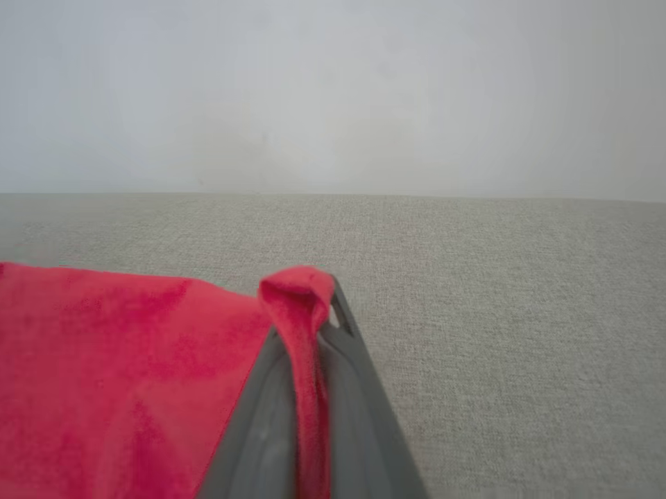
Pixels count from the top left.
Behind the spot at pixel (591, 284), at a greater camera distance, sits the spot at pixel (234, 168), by 30 centimetres.
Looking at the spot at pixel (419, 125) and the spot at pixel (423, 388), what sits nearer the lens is the spot at pixel (423, 388).
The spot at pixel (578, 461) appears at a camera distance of 12 centimetres.
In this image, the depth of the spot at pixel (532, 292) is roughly 20 centimetres.
